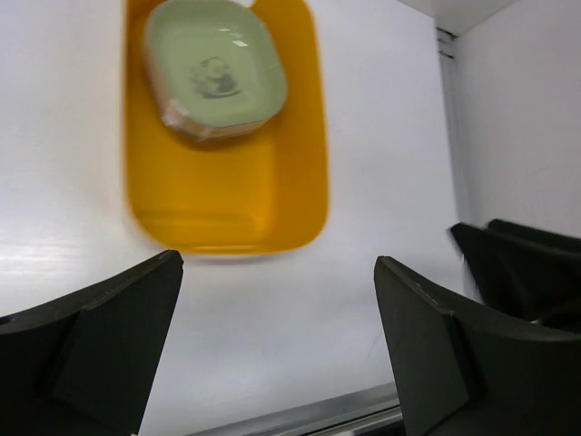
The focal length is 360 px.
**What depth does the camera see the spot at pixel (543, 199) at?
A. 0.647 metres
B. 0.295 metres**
A

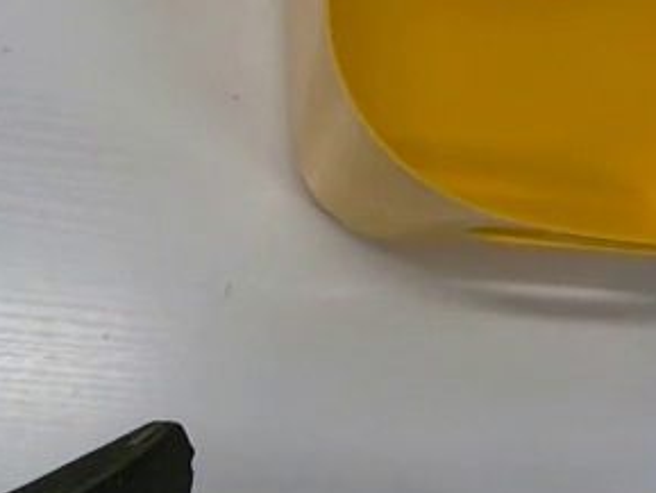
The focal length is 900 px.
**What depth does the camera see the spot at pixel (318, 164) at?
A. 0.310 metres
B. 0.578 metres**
A

